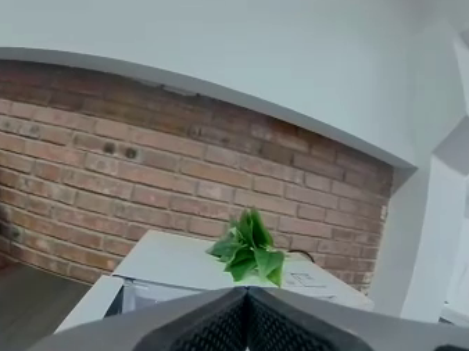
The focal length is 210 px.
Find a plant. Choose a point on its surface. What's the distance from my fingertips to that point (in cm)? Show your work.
Where the fingertips would meet: pixel (261, 283), depth ≈ 11.0 cm
Plant: pixel (244, 247), depth ≈ 37.6 cm
Forward = object depth − fingertip depth = 37.6 − 11.0 = 26.6 cm
Right of the fingertips ≈ -1.1 cm
Down from the fingertips ≈ 5.8 cm
Straight-line distance = √(forward² + right² + down²) = √(26.6² + (-1.1)² + 5.8²) = 27.2 cm
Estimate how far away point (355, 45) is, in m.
0.626
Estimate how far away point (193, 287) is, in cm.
27.7
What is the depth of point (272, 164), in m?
0.711
